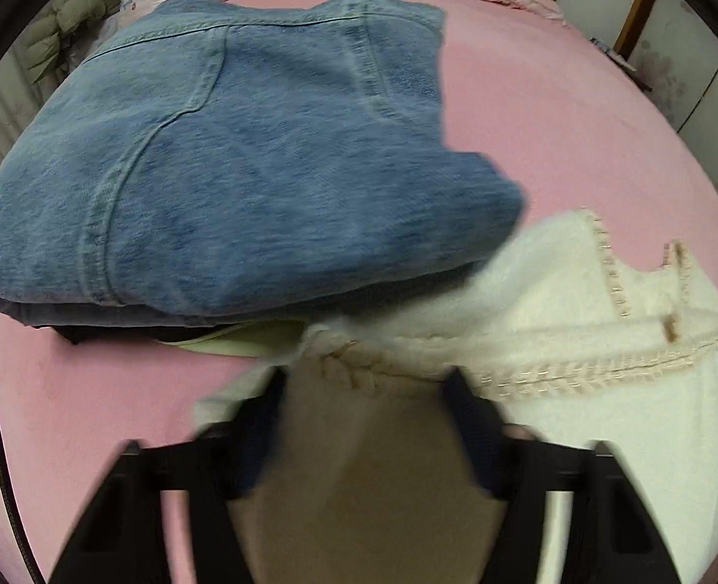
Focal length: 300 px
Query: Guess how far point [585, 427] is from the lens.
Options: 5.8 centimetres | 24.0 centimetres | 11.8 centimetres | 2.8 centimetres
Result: 11.8 centimetres
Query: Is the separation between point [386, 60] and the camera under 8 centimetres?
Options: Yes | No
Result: No
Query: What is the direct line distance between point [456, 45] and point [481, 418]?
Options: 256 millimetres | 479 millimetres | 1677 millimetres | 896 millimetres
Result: 479 millimetres
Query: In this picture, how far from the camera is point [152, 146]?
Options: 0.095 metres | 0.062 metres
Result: 0.095 metres
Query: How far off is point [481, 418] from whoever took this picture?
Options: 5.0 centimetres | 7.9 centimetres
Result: 7.9 centimetres
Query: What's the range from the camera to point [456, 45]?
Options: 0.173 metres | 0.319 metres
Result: 0.319 metres
